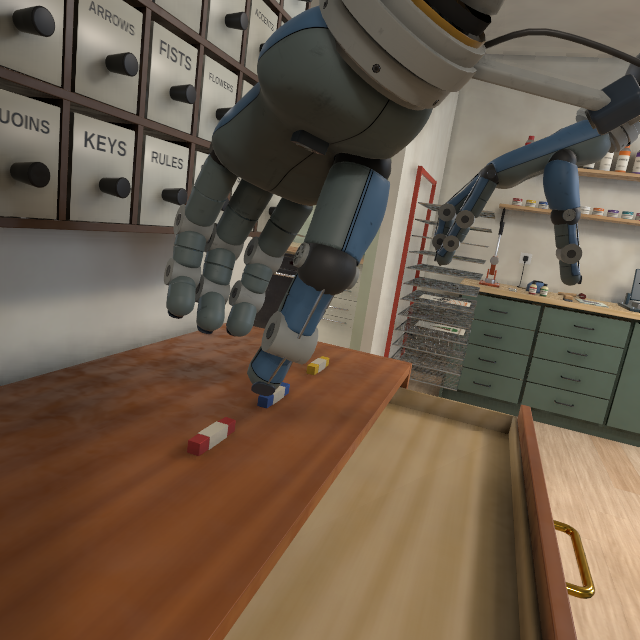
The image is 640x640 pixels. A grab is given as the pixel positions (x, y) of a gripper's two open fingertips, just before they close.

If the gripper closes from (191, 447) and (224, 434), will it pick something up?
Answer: No

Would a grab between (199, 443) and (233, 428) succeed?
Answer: No

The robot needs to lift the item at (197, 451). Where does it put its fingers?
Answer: [[184, 432], [234, 449]]

